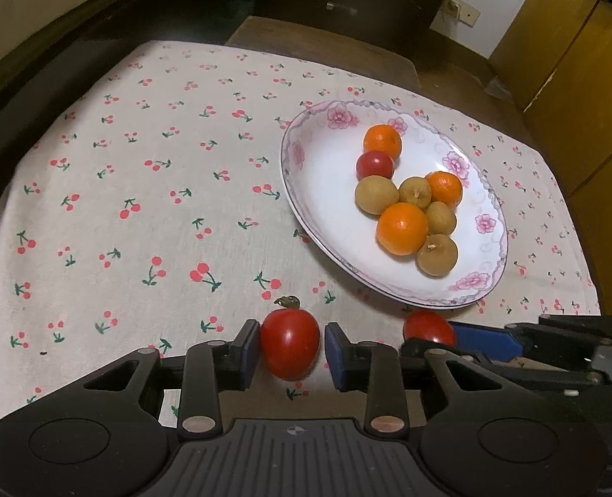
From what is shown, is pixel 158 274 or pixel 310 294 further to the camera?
pixel 310 294

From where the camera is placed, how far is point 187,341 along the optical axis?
157 millimetres

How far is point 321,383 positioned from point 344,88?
29.2 centimetres

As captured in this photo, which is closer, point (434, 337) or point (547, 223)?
point (434, 337)

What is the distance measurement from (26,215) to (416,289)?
0.855 ft

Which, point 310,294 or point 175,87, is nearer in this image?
point 310,294

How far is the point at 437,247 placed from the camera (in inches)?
7.74

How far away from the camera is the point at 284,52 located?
1.174 feet

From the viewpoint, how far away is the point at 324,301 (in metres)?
0.19

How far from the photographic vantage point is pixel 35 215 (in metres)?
0.15

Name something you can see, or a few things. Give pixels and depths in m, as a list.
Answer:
- white floral plate (322,190): 0.221 m
- cloth-covered table (125,190): 0.188 m
- stemmed tomato (290,342): 0.141 m

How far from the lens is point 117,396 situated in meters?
0.06

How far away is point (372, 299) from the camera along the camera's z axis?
0.653 feet

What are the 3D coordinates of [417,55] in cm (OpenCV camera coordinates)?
(46.8, -80.1, 109.6)

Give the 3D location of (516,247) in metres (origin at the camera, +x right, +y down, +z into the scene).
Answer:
(0.208, -0.002, 0.266)

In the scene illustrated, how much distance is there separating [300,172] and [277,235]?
0.05 meters

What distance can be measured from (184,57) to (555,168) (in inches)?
40.04

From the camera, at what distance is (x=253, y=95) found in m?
0.28
